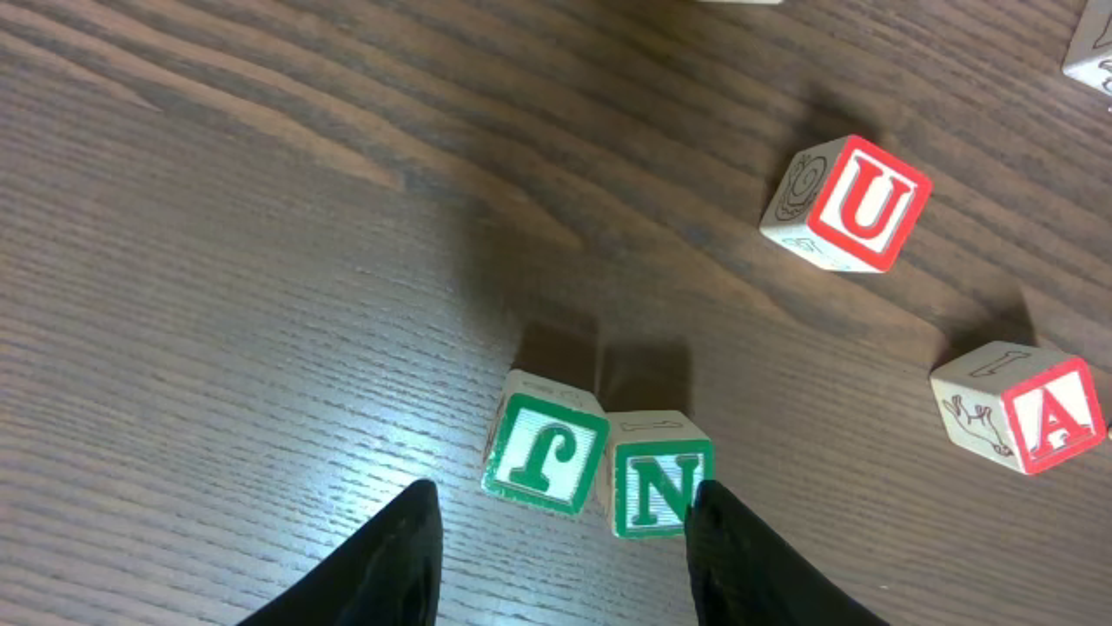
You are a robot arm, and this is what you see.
Which direction in the image, down or up, should the cube at pixel <549, 428> be moved toward the block at pixel <852, 197>?
Answer: up
In terms of the image's left and right, which way does the block at pixel <852, 197> go to reach the cube at pixel <549, 428>?
Answer: left
Does the cube at pixel <549, 428> have a width above 70 mm? Reply YES or NO.
Answer: NO
